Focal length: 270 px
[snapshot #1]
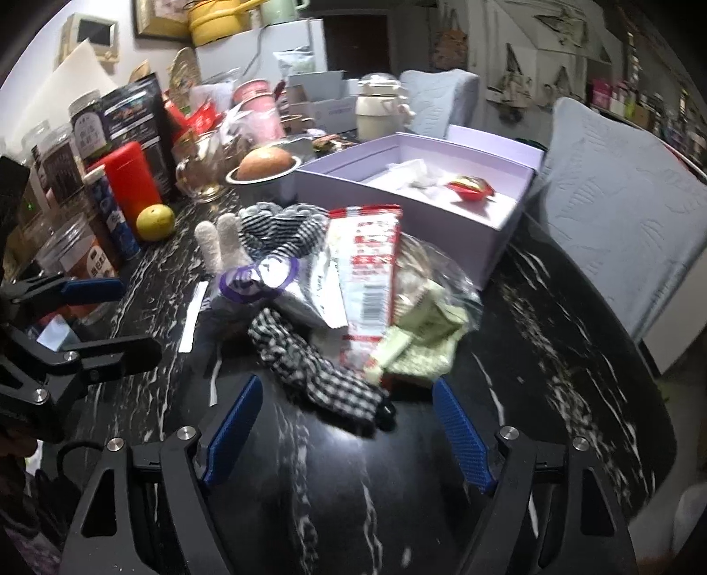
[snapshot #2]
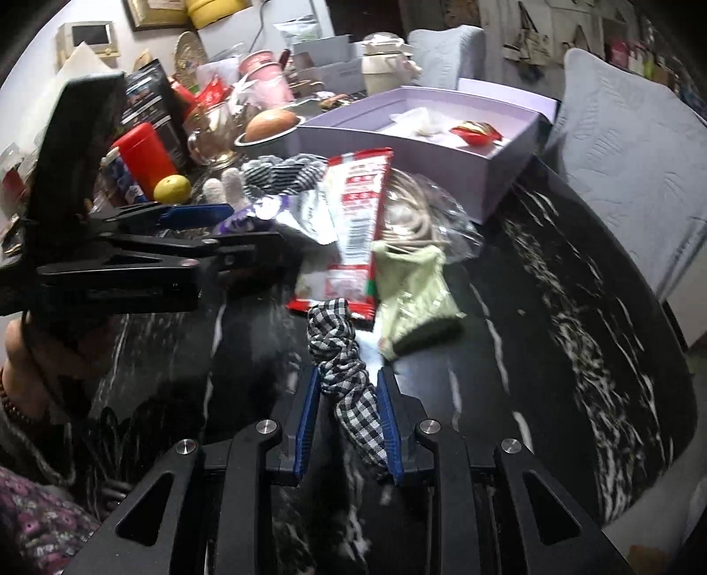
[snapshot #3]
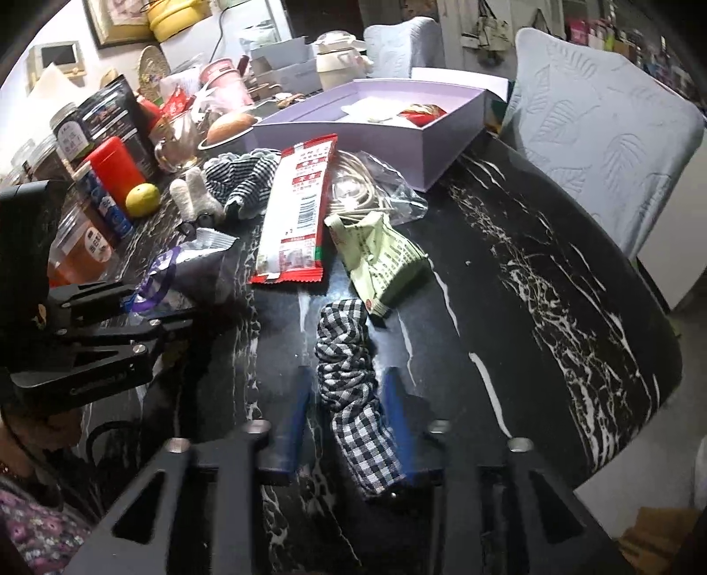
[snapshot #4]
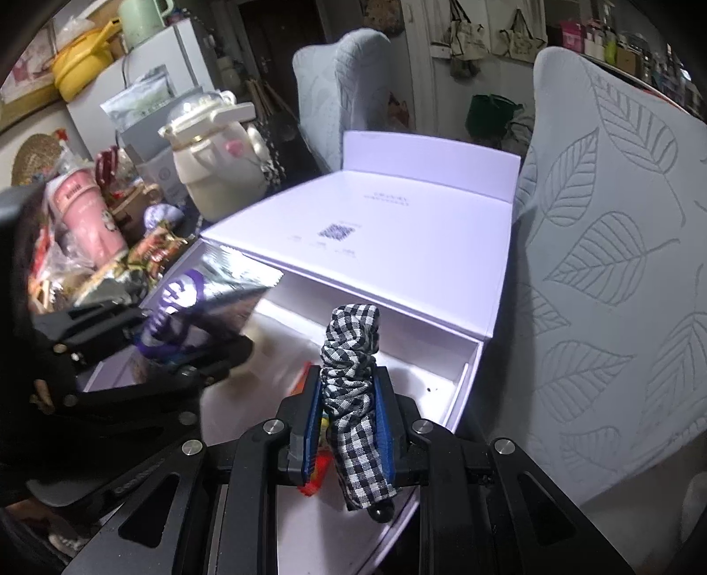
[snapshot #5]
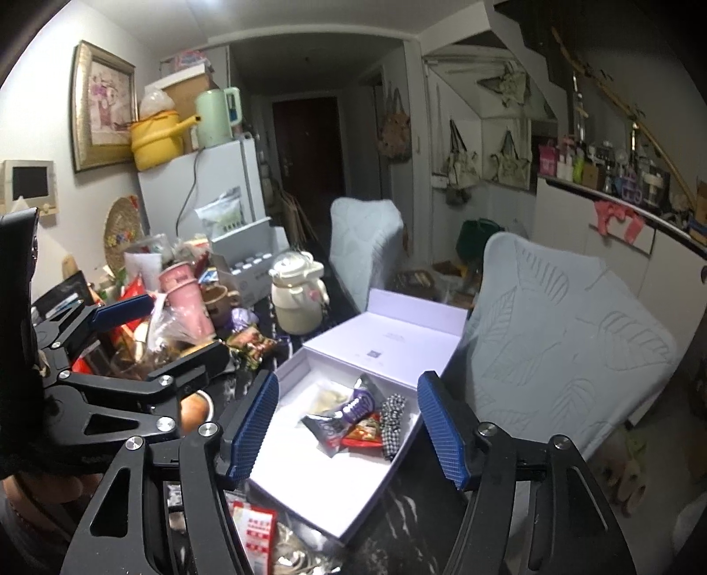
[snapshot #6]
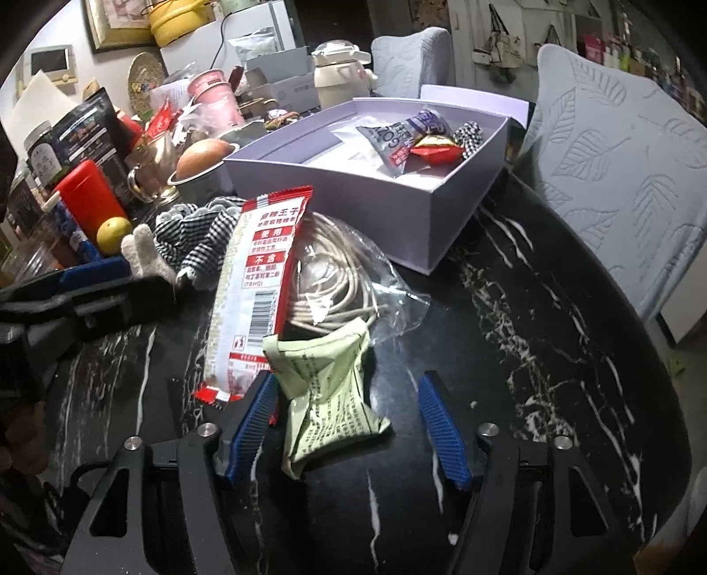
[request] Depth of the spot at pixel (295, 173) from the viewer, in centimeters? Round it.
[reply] Approx. 17 centimeters
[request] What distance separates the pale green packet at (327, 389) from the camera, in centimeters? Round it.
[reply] Approx. 12 centimeters
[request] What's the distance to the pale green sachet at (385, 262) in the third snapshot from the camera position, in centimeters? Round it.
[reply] Approx. 15 centimeters
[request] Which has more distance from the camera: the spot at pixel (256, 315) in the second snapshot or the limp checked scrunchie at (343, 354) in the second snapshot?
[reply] The spot at pixel (256, 315) in the second snapshot
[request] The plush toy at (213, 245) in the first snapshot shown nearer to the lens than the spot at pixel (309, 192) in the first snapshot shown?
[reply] Yes
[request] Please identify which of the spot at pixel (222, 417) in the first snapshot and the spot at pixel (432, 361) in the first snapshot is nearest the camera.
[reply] The spot at pixel (222, 417) in the first snapshot
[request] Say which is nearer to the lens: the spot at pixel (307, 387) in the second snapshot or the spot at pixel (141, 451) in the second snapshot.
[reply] The spot at pixel (307, 387) in the second snapshot
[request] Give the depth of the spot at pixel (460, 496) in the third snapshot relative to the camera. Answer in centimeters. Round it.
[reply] Approx. 5 centimeters
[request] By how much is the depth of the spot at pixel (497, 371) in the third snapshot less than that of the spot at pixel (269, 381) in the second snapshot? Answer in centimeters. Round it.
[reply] 3 centimeters
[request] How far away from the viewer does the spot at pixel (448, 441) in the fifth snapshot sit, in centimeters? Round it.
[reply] Approx. 8 centimeters
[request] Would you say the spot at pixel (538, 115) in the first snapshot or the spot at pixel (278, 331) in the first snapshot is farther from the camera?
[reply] The spot at pixel (538, 115) in the first snapshot
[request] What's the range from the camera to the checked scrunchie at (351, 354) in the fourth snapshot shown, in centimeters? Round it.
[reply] Approx. 11 centimeters
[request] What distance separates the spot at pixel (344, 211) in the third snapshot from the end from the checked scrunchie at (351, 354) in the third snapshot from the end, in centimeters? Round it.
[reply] Approx. 14 centimeters
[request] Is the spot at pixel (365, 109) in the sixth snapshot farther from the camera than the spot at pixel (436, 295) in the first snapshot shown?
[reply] Yes
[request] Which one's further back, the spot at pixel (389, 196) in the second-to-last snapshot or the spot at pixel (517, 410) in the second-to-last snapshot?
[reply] The spot at pixel (389, 196) in the second-to-last snapshot
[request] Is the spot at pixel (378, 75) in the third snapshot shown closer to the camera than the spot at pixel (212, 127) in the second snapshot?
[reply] No
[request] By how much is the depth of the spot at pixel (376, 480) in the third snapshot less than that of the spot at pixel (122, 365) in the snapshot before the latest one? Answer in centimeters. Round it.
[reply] 28 centimeters
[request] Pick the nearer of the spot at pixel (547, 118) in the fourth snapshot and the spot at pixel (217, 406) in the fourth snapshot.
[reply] The spot at pixel (217, 406) in the fourth snapshot
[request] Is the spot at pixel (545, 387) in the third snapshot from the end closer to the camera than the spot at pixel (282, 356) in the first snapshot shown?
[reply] No
